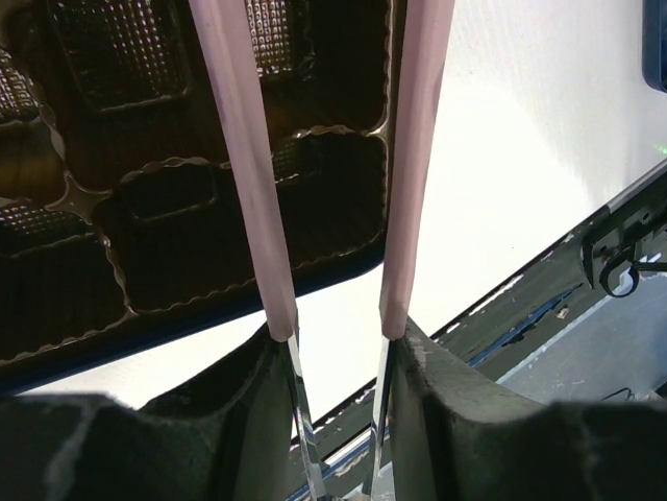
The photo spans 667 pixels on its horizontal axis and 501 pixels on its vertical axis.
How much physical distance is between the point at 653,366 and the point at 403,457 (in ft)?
2.166

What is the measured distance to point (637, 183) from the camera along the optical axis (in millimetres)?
312

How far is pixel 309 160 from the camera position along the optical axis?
0.596 feet

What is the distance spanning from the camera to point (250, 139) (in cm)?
7.9

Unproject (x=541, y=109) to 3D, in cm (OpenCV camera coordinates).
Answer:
(10.8, -7.3, 22.9)

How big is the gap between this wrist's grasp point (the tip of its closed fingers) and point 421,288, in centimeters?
13.6

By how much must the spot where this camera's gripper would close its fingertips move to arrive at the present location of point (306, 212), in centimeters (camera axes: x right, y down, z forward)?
(-1.2, -3.3, 2.0)

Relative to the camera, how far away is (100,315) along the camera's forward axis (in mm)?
136

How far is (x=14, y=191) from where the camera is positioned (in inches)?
4.49

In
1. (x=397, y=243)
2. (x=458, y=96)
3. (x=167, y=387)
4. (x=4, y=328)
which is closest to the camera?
(x=397, y=243)

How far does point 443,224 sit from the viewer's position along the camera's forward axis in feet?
0.816

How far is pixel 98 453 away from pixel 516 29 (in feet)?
0.722

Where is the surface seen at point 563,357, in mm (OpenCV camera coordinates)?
(224, 104, 430)

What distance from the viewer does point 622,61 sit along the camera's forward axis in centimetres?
23.4

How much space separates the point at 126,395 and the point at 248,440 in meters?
0.187

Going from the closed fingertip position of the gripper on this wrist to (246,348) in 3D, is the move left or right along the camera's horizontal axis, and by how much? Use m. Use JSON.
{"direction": "left", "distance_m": 0.022}

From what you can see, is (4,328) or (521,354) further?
(521,354)

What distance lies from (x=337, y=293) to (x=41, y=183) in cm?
15.5

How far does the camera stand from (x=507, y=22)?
0.626ft

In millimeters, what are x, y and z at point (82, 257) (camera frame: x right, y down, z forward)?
(-85, 2, 155)

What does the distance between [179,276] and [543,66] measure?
0.627ft

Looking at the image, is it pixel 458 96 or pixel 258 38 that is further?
pixel 458 96

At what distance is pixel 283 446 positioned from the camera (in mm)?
101

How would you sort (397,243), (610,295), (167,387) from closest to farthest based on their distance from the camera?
(397,243) < (167,387) < (610,295)

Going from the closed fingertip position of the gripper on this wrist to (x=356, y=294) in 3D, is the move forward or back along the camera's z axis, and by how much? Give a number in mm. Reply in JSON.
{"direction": "forward", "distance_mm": 102}

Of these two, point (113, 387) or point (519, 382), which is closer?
point (113, 387)

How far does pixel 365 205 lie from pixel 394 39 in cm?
5.8
